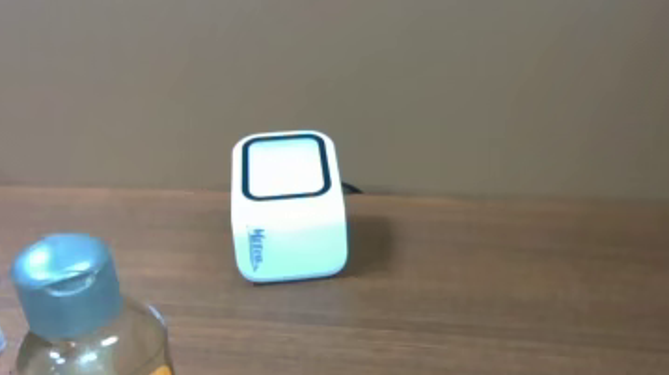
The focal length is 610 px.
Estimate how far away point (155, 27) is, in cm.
59.7
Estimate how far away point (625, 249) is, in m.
0.53
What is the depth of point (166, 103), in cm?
63.3
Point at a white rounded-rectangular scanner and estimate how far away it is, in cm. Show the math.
Location: (286, 183)
Edges: (232, 210), (344, 202)
Size in the image = √((344 - 232)² + (210 - 202)²) = 112 px
Actual size ≈ 8.8 cm
Depth = focal length · actual size / size in the image = 610 · 8.8 / 112 = 47.9 cm
